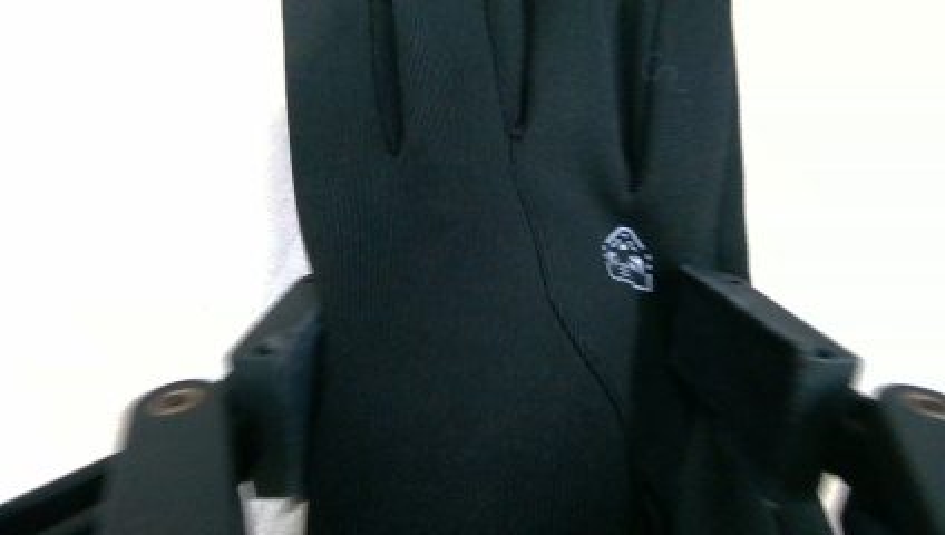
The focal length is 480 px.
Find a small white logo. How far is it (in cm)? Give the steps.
Pixel: (629, 259)
Edge pixels: (624, 225), (629, 283)
Span in pixels = √((629 - 624)² + (283 - 225)²) = 58 px
Actual span ≈ 1.2 cm
Depth = focal length × actual span / span in pixels = 480 × 1.2 / 58 = 9.9 cm
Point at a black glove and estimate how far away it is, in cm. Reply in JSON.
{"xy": [502, 224], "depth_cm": 9.2}
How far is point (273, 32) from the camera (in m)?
0.131
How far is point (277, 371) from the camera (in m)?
0.066
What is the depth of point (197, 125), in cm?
12.1
